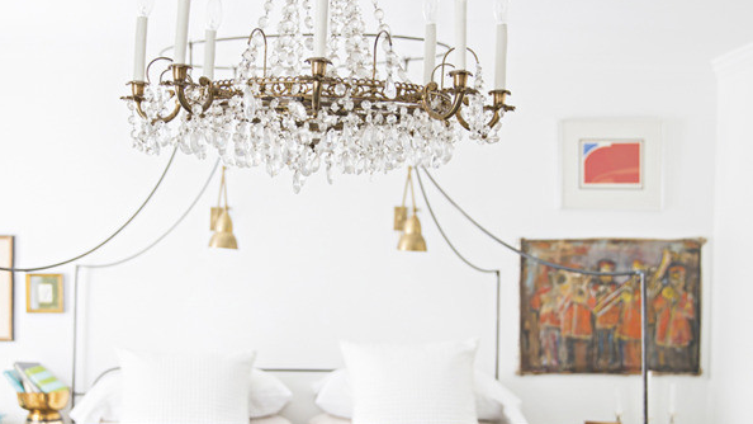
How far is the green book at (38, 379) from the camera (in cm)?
480.7
